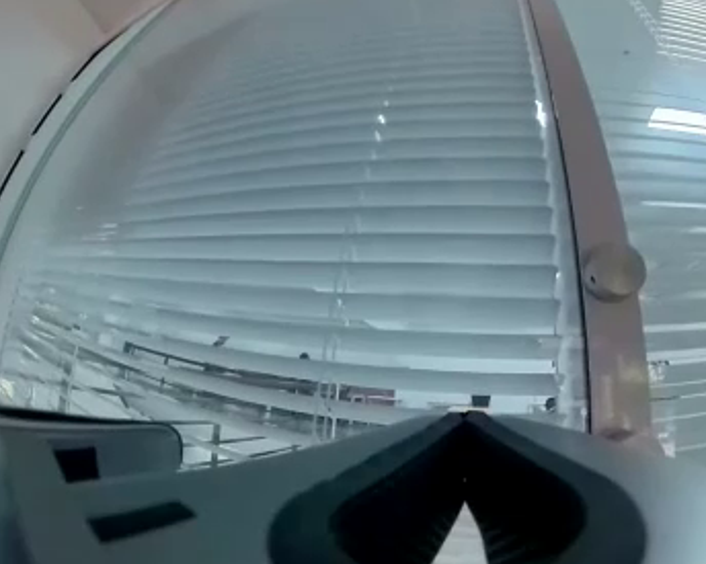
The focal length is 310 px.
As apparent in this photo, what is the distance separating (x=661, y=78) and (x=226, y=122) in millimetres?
504

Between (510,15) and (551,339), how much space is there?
391 millimetres

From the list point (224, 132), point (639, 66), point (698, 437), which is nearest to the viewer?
point (698, 437)

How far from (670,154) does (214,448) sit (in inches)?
16.98

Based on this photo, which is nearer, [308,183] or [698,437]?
[698,437]

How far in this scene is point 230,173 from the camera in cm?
32.4

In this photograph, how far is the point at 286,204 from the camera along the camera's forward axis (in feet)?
0.912

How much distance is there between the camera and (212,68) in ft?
1.558

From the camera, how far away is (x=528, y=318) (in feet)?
0.538

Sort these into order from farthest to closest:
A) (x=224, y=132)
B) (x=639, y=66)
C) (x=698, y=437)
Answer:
(x=224, y=132)
(x=639, y=66)
(x=698, y=437)

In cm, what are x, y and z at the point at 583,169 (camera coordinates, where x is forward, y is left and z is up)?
(15.1, -14.2, 7.4)

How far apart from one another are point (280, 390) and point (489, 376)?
0.465 feet

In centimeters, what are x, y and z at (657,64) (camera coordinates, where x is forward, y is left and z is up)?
(18.1, -31.0, 24.7)

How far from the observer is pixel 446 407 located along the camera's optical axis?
170mm

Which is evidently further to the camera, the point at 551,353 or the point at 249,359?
the point at 249,359

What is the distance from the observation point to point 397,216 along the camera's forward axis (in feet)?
0.752

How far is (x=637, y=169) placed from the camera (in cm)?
16.0

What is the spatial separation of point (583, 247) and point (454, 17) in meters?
0.361

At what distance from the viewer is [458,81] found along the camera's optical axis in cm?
25.8

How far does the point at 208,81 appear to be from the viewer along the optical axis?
17.89 inches

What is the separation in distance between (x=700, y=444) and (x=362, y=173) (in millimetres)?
311

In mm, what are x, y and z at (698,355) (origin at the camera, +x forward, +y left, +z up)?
(107, -199, -50)
